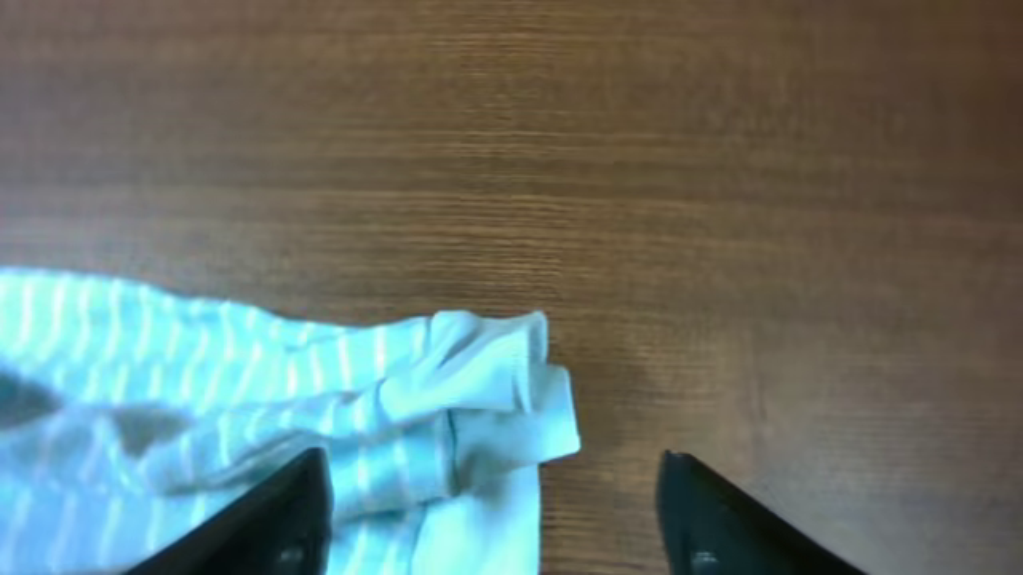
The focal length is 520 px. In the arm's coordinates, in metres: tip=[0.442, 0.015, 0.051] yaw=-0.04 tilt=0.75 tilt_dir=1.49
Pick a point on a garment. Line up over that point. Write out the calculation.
Garment: pixel (171, 392)
Where the gripper would land: (500, 470)
Gap right in the picture ≈ -0.102 m
Gap up in the picture ≈ 0.021 m
Picture right, in the arm's axes = (cos(yaw), sin(yaw)) = (cos(-0.04), sin(-0.04)) = (0.999, -0.040)
Picture up, in the arm's axes = (-sin(yaw), cos(yaw)) = (0.040, 0.999)
Move = gap right · picture right + gap up · picture up = -0.102 · (0.999, -0.040) + 0.021 · (0.040, 0.999) = (-0.101, 0.025) m
Goal = tip + move = (0.442, 0.015) + (-0.101, 0.025) = (0.341, 0.040) m
Length of the move = √((-0.101)² + 0.025²) = 0.104 m
Lined up already (within 0.02 m)? 0.104 ≥ 0.02, so no
